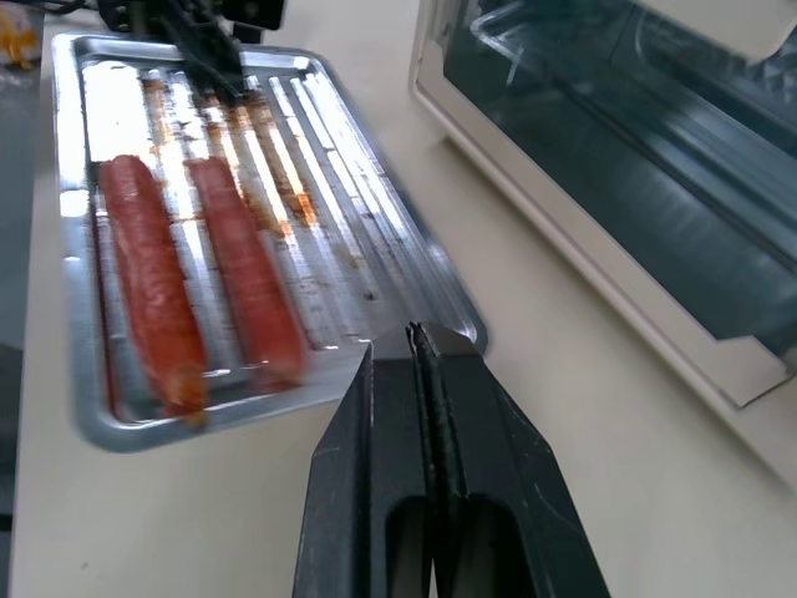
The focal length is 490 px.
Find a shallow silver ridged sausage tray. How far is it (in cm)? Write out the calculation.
Location: (366, 270)
Edges: (65, 244), (420, 220)
Size in pixels = √((420 − 65)² + (244 − 220)²) = 356 px
Actual size ≈ 16.5 cm
Depth = focal length × actual size / size in pixels = 490 × 16.5 / 356 = 22.7 cm
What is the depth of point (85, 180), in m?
0.22
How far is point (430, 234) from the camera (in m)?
0.26
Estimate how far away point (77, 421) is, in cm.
15.2
